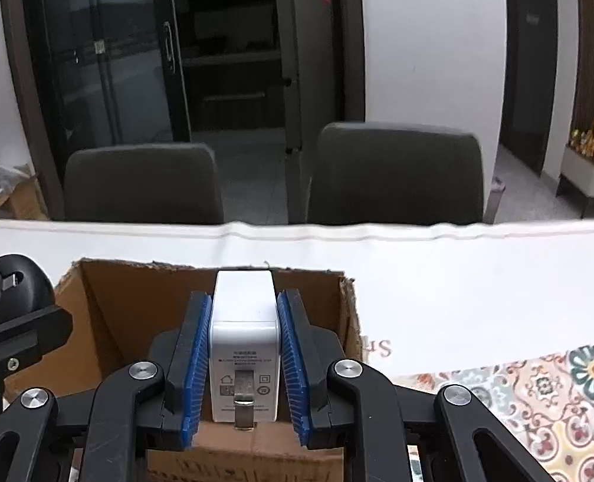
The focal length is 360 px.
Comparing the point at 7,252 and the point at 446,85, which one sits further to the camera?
the point at 446,85

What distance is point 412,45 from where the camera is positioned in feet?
3.723

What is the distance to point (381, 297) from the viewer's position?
0.463 meters

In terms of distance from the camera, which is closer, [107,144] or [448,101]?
[448,101]

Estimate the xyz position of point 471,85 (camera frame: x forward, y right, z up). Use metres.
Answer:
(1.206, 0.698, 0.576)

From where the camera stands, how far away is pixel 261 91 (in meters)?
3.040

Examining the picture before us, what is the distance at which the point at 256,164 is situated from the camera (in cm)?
267.1

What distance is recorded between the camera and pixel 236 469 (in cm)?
16.4

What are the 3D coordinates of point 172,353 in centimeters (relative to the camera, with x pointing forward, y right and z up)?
(9.1, -3.2, -3.1)

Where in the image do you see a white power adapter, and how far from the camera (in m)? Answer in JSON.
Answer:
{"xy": [243, 332], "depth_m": 0.103}

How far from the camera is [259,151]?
2.882m

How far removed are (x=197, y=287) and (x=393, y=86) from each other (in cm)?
120.8

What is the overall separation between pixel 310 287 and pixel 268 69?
3.092 meters

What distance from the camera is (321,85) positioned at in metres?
1.447

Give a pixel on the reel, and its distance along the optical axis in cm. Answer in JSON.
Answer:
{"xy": [19, 279], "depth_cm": 12.2}

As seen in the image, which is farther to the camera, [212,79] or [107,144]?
[212,79]

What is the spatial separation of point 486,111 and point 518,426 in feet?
4.312

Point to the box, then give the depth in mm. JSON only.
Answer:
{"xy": [120, 291], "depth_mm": 288}

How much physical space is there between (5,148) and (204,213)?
1548mm

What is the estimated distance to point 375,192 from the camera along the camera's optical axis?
0.739 m
